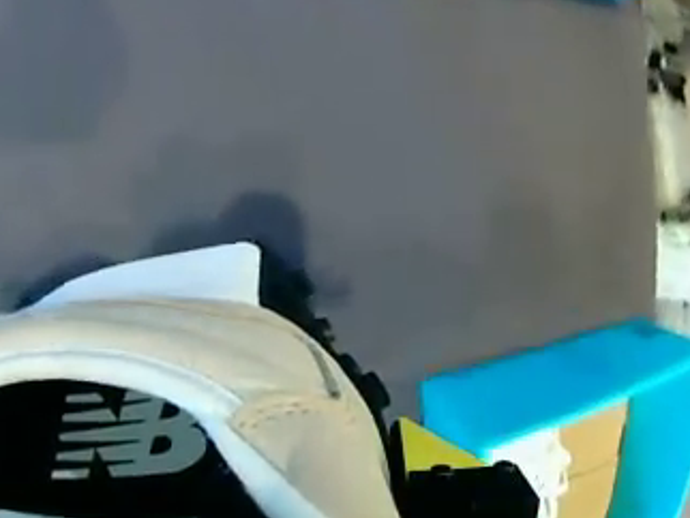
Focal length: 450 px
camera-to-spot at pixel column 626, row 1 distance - 413 mm.
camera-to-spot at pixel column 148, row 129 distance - 353 mm.
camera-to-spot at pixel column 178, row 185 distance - 366 mm.
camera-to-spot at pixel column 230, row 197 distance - 376 mm.
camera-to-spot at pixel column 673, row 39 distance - 1163 mm.
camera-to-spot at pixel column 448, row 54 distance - 388 mm.
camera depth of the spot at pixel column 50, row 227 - 348 mm.
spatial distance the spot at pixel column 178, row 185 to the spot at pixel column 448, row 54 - 274 mm.
